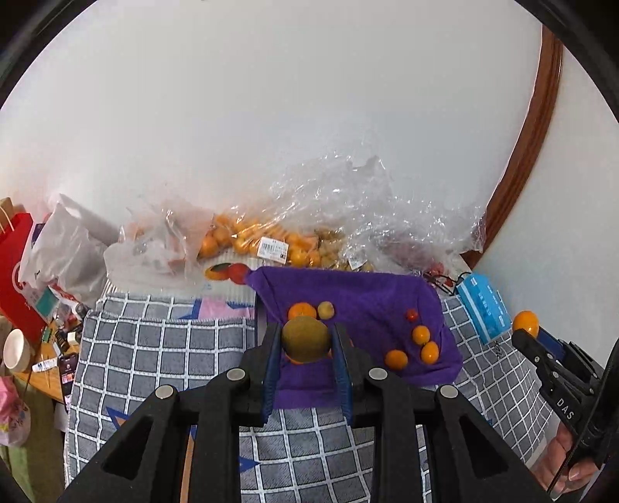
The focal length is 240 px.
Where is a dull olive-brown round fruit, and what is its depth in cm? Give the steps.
Position in the image: (306, 339)
Edges: (303, 315), (309, 363)
Span in the image = sqrt((309 - 303)**2 + (363 - 315)**2) = 48 px
Actual span ~ 2.4 cm
Distance = focal length * actual span / span in the image = 240 * 2.4 / 48 = 12.0 cm
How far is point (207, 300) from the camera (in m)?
0.350
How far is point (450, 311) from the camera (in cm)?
43.3
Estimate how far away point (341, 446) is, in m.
0.235
